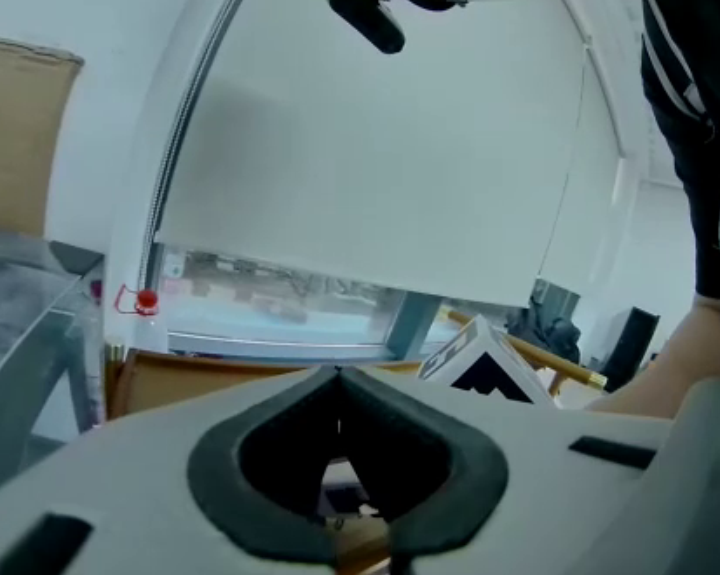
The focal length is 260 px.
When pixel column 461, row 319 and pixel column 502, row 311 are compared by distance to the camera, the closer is pixel column 461, row 319.
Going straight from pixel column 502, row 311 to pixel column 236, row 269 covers 152.0 cm.
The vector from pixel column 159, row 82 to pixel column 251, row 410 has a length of 37.7 cm.
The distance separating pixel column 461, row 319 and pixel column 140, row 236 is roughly 71.8 cm.
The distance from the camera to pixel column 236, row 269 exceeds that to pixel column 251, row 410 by 79.6 cm.
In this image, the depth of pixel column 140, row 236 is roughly 38.9 cm.
